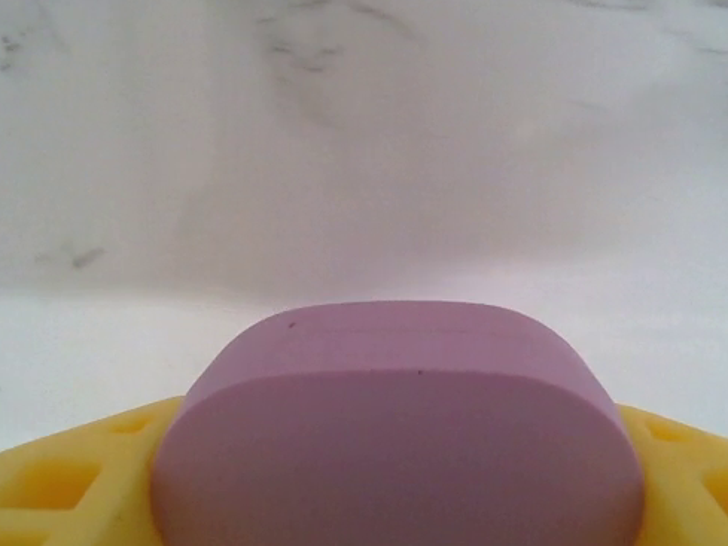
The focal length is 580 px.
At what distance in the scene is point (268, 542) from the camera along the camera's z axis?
67mm

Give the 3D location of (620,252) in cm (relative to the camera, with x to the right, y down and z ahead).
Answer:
(5.1, -0.4, 11.3)

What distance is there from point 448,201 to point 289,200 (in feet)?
0.098

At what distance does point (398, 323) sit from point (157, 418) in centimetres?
3.6

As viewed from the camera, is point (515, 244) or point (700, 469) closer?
point (700, 469)

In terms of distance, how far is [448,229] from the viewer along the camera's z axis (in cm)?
11.1

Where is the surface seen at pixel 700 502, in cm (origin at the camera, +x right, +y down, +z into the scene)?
(3.5, 2.4, 5.9)

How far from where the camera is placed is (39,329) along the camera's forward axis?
0.115 m

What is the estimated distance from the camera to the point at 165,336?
116 millimetres

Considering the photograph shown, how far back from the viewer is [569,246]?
0.113m

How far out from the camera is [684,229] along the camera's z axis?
0.112 metres

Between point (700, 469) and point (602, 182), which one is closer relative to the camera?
point (700, 469)

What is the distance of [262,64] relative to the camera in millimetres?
100

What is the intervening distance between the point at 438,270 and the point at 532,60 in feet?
0.139

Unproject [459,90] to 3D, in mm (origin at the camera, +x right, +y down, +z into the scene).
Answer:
(17, -33, 103)

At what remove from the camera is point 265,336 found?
7.2 cm

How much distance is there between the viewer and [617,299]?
117 mm

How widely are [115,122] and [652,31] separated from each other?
97 mm

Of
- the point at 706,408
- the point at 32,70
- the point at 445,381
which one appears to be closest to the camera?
the point at 445,381

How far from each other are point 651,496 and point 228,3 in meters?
0.095

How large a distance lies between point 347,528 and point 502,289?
63 mm

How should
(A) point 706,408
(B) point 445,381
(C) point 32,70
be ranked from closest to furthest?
(B) point 445,381, (C) point 32,70, (A) point 706,408

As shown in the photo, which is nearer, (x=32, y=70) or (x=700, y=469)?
(x=700, y=469)
